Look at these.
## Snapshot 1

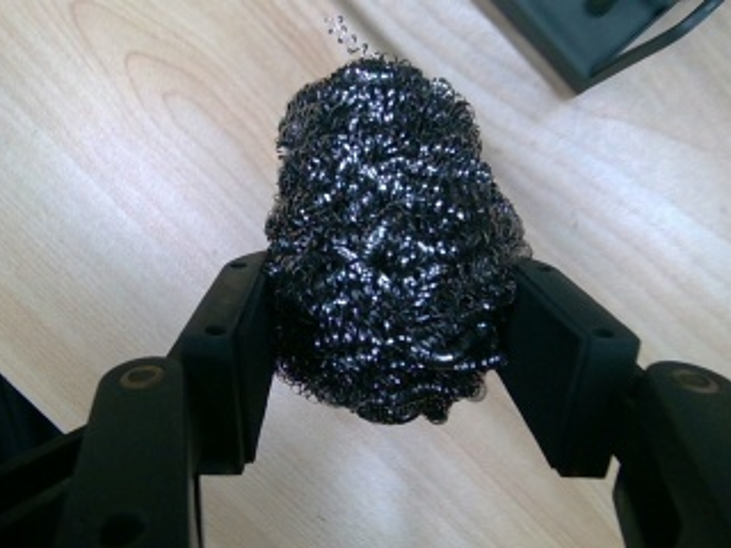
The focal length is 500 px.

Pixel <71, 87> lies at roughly 7.6 inches from the camera.
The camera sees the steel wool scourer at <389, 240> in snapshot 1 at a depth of 3.2 inches.
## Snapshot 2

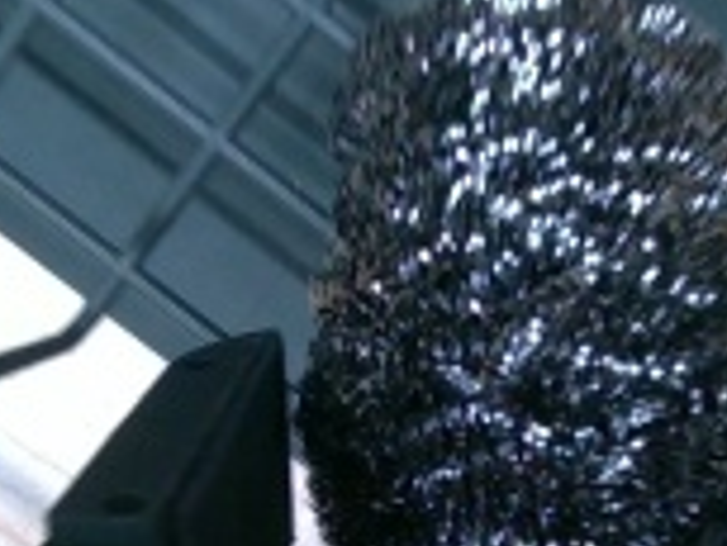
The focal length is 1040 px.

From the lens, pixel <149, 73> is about 6.0 inches away.
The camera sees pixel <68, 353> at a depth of 7.2 inches.
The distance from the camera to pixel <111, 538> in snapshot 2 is 2.6 inches.
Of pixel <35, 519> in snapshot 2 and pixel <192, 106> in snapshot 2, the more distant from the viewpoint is pixel <35, 519> in snapshot 2.
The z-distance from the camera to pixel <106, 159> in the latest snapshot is 6.3 inches.
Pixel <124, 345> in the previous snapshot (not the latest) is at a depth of 8.0 inches.
